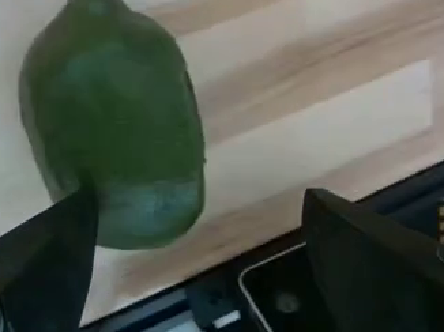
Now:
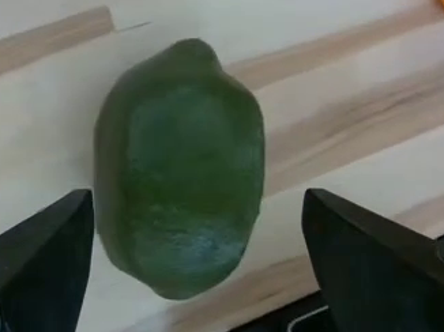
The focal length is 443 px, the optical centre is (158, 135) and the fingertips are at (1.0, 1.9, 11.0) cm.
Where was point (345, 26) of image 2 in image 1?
out of view
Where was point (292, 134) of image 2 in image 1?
[241, 77]
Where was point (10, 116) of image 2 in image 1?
out of view
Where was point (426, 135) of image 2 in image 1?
[379, 80]
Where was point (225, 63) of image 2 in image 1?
[166, 0]
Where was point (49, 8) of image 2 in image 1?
out of view
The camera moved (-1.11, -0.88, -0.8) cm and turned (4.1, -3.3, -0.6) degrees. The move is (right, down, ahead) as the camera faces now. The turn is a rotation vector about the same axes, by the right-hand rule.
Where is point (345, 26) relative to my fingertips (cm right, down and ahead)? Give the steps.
Same point in image 1: out of view, so can't triangulate
Estimated depth ≈ 16.2 cm
Right of the camera = (x - centre x) · depth / focal length = (345 - 158) · 16.2 / 443 = 6.8 cm
Down from the camera = (y - centre y) · depth / focal length = (26 - 135) · 16.2 / 443 = -4.0 cm
Offset = (right, down, depth) - fingertips = (6.8, -4.0, 16.2) - (1.0, 1.9, 11.0) = (5.8, -5.9, 5.2) cm
Would closing now pinch that exact spot? no
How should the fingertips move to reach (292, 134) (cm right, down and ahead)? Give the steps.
Same point in image 1: (241, 77)
Lens distortion: small
With the camera's turn undone = (241, 77) rotated by (-4.1, 3.3, 0.6) degrees = (268, 109)
Parallax in y = 109 - 134 = -25 px
Pixels from centre = 109 - 135 = -26 px
Depth = (focal length · move down - pixels from centre · move ahead) / parallax = (443 · (-0.88) - (-26) · (-0.8)) / (-25) = (-389.84 - 20.8) / (-25) = -410.64 / (-25) = 16.4 cm
Right of the camera = (x - centre x) · depth / focal length = (292 - 158) · 16.4 / 443 = 5.0 cm
Down from the camera = (y - centre y) · depth / focal length = (134 - 135) · 16.4 / 443 = 0.0 cm
Offset = (right, down, depth) - fingertips = (5.0, 0.0, 16.4) - (1.0, 1.9, 11.0) = (4.0, -1.9, 5.4) cm
Would closing now pinch that exact spot? no
